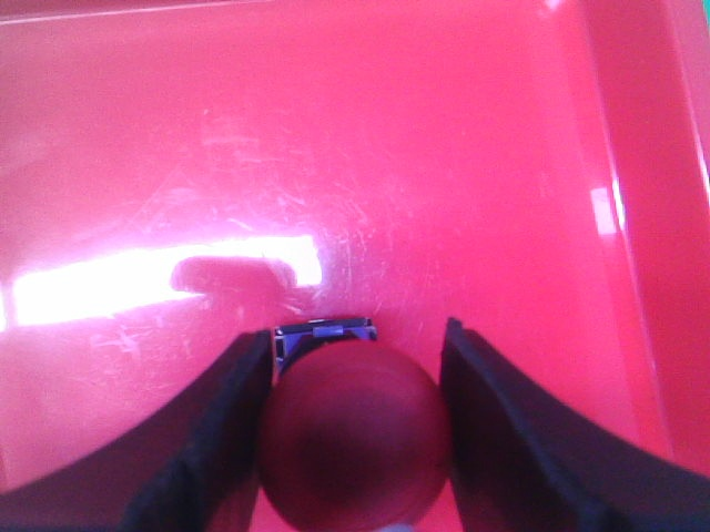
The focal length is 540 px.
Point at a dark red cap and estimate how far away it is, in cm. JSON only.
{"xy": [355, 438], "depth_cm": 9.5}
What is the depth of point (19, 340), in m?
0.161
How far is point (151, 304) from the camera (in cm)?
16.8
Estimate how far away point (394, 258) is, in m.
0.185
